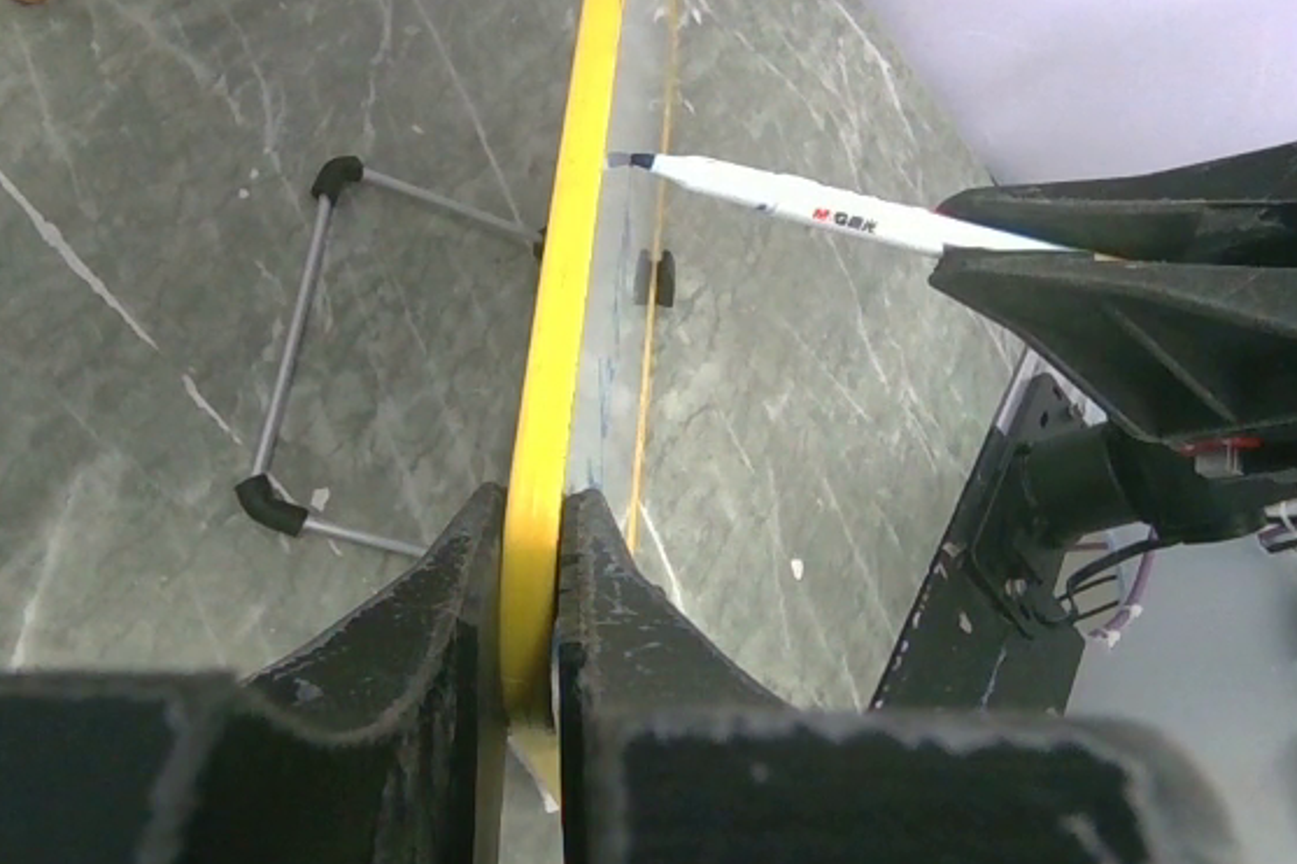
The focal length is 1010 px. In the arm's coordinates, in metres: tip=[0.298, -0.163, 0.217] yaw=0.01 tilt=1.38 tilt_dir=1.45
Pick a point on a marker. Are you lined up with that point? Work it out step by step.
Marker: at (848, 213)
Going straight down, the gripper lands at: (170, 690)
Offset right in the picture: about 0.078 m
Offset up in the picture: about 0.085 m
Picture right, in the arm's axes = (cos(yaw), sin(yaw)) = (cos(0.01), sin(0.01)) = (1.000, 0.010)
Picture up, in the arm's axes = (-sin(yaw), cos(yaw)) = (-0.010, 1.000)
Move = offset right * picture right + offset up * picture up = 0.078 * (1.000, 0.010) + 0.085 * (-0.010, 1.000) = (0.077, 0.086) m
Target = tip + move = (0.298, -0.163) + (0.077, 0.086) = (0.375, -0.077) m
Length of the move = sqrt(0.077^2 + 0.086^2) = 0.115 m
Lined up (within 0.02 m)? 0.115 >= 0.02, so no
